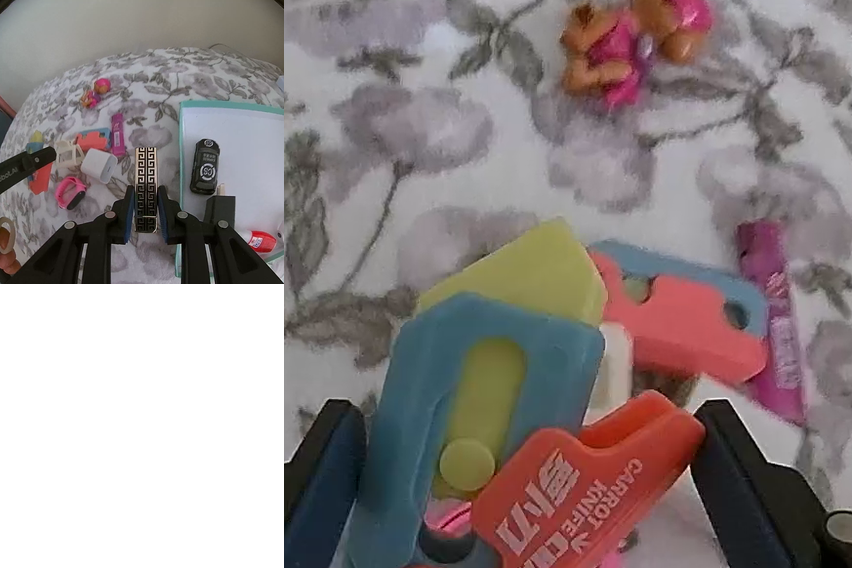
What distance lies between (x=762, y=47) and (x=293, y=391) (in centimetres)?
27.6

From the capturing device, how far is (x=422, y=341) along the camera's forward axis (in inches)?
4.20

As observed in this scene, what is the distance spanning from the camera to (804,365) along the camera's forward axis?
0.736 feet

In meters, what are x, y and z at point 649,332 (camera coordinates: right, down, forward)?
(0.027, 0.016, 0.196)

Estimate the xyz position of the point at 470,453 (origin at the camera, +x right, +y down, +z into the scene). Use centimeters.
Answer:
(-1.8, 3.2, 10.8)

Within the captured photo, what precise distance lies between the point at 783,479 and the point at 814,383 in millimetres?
145

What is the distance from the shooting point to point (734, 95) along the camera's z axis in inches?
10.78

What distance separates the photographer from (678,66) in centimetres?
27.5

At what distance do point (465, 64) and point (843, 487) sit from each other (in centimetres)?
23.9

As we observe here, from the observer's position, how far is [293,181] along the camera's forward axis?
0.708 feet

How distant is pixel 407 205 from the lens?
221 millimetres

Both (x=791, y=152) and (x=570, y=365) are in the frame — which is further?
(x=791, y=152)

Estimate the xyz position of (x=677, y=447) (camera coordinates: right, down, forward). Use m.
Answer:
(0.021, 0.031, 0.108)

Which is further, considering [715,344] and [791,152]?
[791,152]

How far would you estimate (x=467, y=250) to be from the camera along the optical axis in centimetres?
21.8

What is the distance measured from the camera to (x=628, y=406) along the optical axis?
0.380 ft

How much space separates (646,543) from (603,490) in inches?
3.80

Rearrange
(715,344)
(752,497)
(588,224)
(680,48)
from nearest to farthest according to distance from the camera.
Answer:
(752,497)
(715,344)
(588,224)
(680,48)

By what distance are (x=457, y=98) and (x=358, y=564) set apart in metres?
0.20

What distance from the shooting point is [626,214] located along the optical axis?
9.30 inches

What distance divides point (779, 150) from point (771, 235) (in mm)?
56

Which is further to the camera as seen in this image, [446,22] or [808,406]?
[446,22]

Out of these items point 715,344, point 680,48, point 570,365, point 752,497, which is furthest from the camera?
point 680,48
